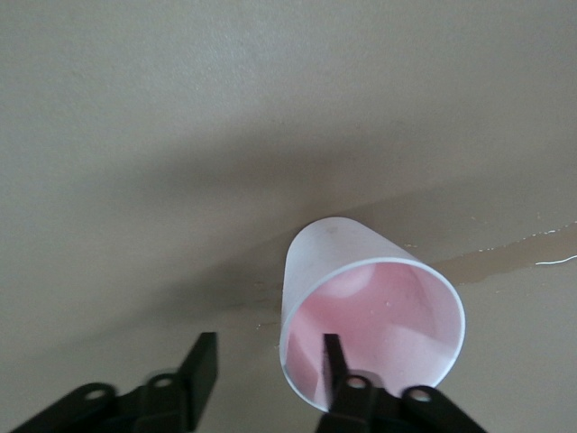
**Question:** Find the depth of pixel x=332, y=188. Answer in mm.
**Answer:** 206 millimetres or so.

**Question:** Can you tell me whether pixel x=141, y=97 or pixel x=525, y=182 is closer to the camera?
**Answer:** pixel x=141, y=97

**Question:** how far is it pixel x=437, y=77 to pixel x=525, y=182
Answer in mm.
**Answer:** Just about 91 millimetres.

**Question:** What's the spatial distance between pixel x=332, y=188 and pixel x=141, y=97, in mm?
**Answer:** 113 millimetres or so.

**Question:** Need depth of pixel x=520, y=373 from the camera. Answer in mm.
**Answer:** Depth: 271 millimetres.

